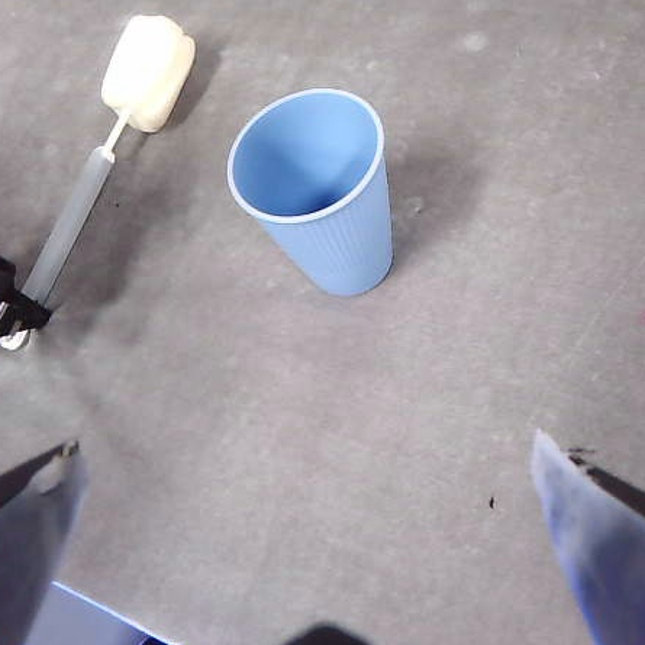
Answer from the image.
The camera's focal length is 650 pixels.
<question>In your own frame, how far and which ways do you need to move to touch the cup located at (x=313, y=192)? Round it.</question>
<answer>left by 0 in, up by 0 in, forward by 11 in</answer>
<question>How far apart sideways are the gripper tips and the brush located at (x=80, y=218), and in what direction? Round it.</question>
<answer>left by 7 in</answer>
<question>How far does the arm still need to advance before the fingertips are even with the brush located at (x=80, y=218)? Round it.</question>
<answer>14 in</answer>
